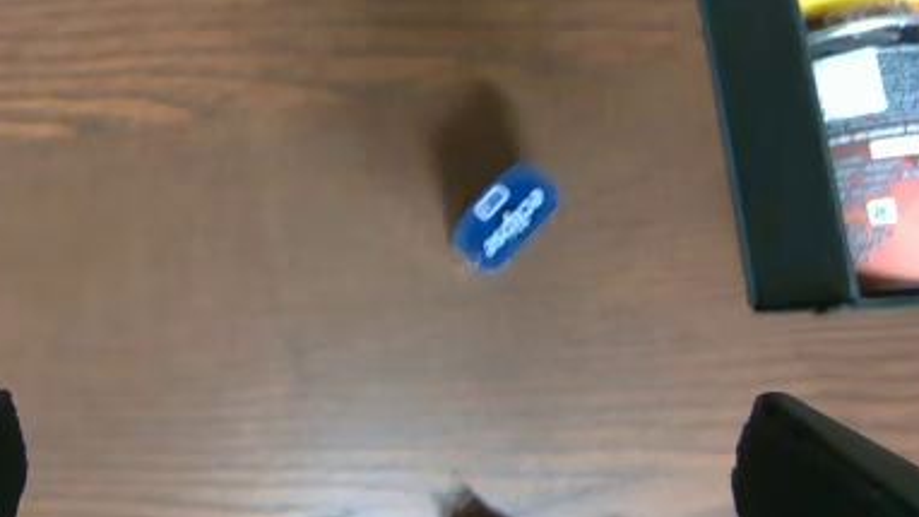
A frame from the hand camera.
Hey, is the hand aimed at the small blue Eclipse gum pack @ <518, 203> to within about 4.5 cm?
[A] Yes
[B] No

B

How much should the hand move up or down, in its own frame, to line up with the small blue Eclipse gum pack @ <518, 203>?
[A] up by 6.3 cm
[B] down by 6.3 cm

B

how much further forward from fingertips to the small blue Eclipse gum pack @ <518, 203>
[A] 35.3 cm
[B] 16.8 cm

B

